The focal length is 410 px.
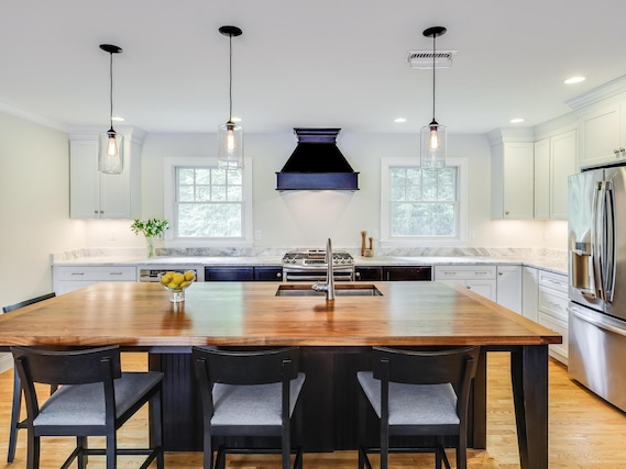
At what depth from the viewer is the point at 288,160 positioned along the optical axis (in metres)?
4.55

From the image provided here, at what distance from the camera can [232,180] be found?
502cm

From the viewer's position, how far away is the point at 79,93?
11.2ft

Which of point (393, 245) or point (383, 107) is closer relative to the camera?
point (383, 107)

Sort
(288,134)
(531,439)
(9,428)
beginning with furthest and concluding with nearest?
(288,134)
(9,428)
(531,439)

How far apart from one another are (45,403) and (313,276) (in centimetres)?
279

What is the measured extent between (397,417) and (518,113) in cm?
353

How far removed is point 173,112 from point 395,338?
3.32 m

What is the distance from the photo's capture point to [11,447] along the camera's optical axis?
2253mm

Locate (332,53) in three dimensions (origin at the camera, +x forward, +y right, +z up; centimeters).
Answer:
(259, 13, 115)

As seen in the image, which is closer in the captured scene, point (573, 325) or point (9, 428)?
point (9, 428)

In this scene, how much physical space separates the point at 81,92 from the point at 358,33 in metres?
2.40

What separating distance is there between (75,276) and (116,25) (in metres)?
3.03

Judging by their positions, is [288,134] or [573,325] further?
[288,134]

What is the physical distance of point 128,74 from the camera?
296cm

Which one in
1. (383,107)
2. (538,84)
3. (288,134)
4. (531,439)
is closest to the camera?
(531,439)

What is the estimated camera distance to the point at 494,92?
338 centimetres

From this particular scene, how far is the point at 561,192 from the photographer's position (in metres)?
4.13

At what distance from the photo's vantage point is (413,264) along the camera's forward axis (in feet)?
14.2

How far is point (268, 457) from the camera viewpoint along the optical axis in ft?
7.56

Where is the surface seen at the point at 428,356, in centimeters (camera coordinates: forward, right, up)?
(148, 42, -45)

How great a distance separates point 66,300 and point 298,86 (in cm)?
221

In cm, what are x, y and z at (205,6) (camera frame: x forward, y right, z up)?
(203, -53, 114)
